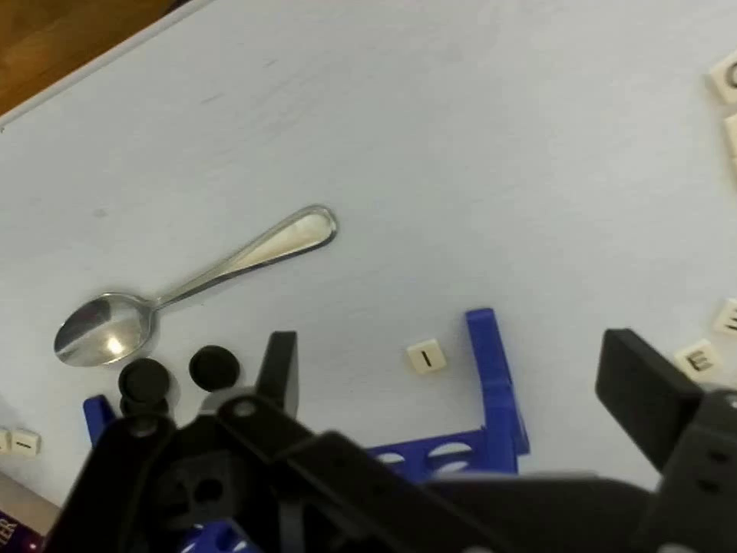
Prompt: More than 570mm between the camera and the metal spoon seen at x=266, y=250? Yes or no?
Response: No.

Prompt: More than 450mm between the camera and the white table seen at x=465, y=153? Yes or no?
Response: No.

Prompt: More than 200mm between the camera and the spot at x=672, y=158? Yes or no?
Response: Yes.

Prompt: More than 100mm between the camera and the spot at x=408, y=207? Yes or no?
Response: Yes.

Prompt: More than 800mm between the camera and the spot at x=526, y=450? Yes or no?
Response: No.

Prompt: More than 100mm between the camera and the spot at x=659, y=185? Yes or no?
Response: Yes.

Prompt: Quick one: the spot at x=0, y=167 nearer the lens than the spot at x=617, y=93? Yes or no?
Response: No.

